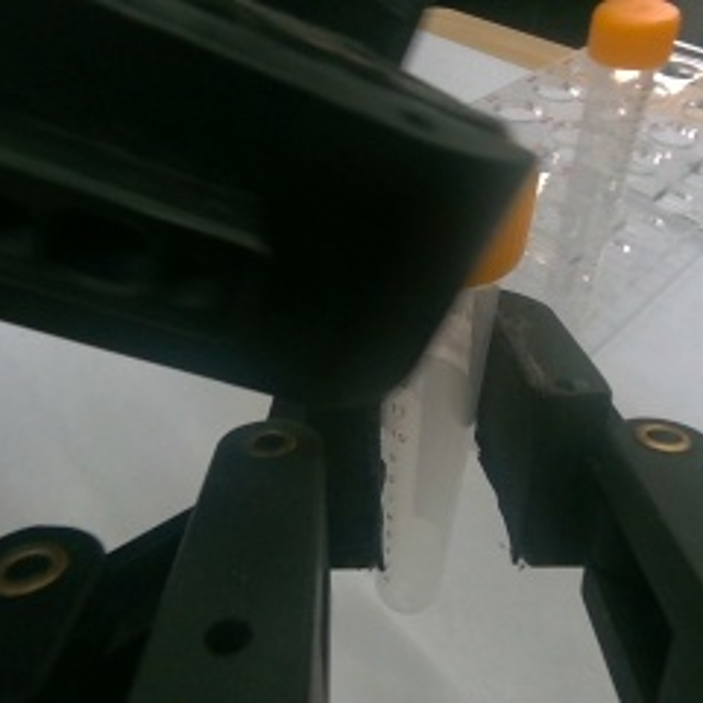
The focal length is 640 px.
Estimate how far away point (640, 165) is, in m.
0.207
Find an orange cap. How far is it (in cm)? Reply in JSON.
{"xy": [613, 45], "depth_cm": 15.7}
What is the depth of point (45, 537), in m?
0.069
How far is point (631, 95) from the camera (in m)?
0.164
